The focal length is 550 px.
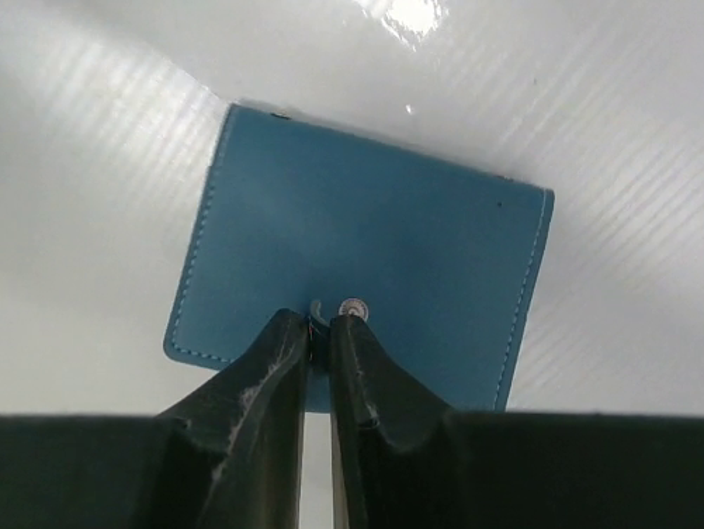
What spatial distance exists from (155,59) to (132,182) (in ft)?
0.13

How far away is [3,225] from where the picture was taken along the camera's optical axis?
180 millimetres

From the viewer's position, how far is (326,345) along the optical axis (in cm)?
13.5

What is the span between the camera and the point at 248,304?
0.523 ft

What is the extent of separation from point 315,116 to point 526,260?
0.08 metres

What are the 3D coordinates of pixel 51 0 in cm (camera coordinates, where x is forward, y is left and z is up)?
(15.4, 8.8, 7.7)

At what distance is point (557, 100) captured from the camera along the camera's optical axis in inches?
6.82

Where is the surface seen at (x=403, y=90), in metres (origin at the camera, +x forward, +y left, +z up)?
(0.170, -0.016, 0.054)

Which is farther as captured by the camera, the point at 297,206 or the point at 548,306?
the point at 548,306

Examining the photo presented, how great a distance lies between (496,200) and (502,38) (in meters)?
0.05

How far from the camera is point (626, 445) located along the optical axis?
32mm

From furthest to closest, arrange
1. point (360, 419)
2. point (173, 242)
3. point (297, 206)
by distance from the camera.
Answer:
point (173, 242) → point (297, 206) → point (360, 419)

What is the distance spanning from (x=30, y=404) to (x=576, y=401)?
8.44 inches

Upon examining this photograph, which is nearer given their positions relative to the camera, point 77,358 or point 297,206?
point 297,206

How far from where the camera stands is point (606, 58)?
16.9cm

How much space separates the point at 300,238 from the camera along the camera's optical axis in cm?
15.8

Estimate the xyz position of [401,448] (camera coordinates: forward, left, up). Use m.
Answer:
(0.032, -0.003, -0.011)

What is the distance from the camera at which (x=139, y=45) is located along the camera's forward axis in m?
0.16

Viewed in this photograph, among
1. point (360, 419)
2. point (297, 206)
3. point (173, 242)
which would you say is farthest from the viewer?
point (173, 242)

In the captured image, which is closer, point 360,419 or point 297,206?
point 360,419

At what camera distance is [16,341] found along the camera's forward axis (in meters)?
0.20

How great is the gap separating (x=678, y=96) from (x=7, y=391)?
259 millimetres

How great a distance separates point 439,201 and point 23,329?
156 mm
